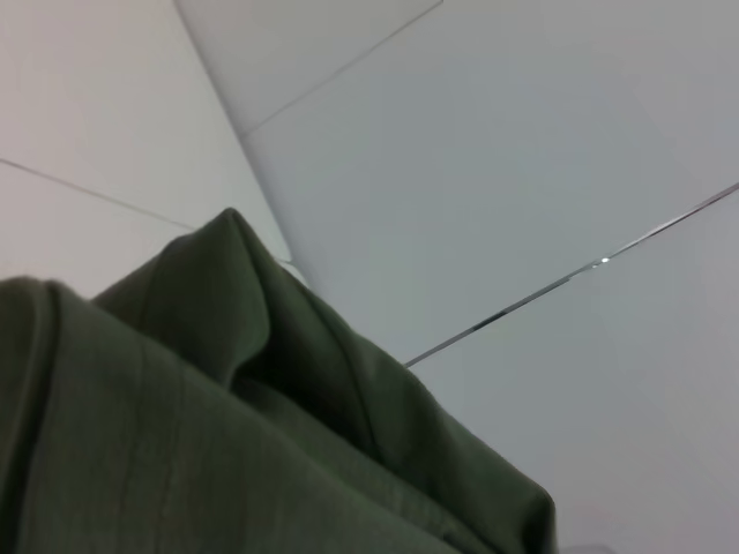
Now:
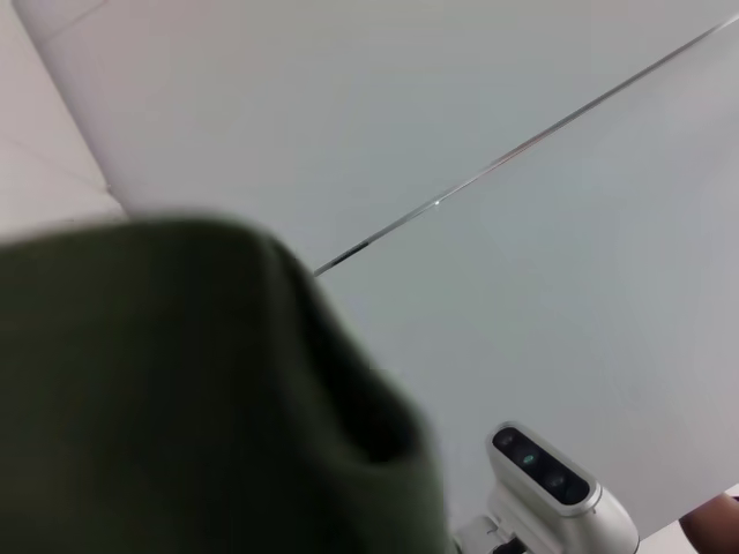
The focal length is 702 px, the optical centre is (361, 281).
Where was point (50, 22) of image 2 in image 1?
[253, 121]
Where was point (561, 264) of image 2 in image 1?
[684, 343]
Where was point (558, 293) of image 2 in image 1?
[679, 369]
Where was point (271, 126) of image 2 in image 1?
[425, 209]
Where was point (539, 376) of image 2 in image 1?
[658, 443]
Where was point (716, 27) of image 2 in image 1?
out of view
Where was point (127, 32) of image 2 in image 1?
[312, 130]
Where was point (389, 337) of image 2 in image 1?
[520, 396]
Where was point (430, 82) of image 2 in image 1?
[566, 173]
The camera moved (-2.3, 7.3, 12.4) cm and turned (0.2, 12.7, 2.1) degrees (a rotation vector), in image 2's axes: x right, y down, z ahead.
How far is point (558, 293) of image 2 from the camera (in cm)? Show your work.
Same point in image 1: (679, 369)
Lens distortion: small
Without the rotation = (679, 369) rotated by (-0.2, -12.7, -2.1) degrees = (509, 357)
Shift in y = 357 - 293 = 64 px
Pixels from centre = 357 - 281 = 76 px
Depth = (focal length * move down - pixels from centre * move ahead) / shift = (702 * 7.3 - 76 * 12.4) / 64 = (5124.6 - 942.4) / 64 = 4182.2 / 64 = 65.3 cm
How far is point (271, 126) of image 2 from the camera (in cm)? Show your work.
Same point in image 1: (425, 209)
Lens distortion: small
Without the rotation = (425, 209) rotated by (-0.2, -12.7, -2.1) degrees = (266, 212)
Shift in y = 212 - 126 = 86 px
Pixels from centre = 212 - 281 = -69 px
Depth = (focal length * move down - pixels from centre * move ahead) / shift = (702 * 7.3 - (-69) * 12.4) / 86 = (5124.6 - (-855.6)) / 86 = 5980.2 / 86 = 69.5 cm
